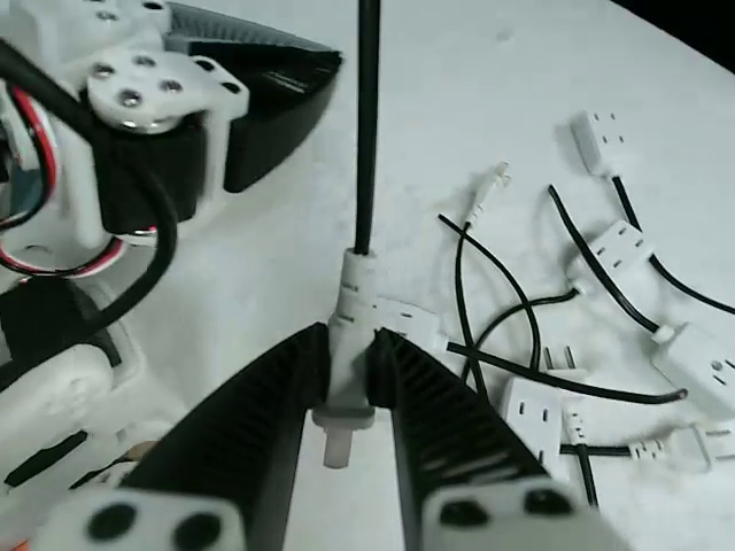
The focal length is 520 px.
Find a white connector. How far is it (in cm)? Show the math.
Position in the image: (695, 448)
Endpoints: (681, 428), (684, 470)
Apparent span = √((684 - 681)² + (470 - 428)²) = 42 px
Physical span ≈ 2.3 cm
Depth = focal length · physical span / apparent span = 520 · 2.3 / 42 = 28.5 cm
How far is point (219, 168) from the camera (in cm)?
14.6
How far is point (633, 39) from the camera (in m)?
0.484
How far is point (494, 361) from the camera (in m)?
0.293
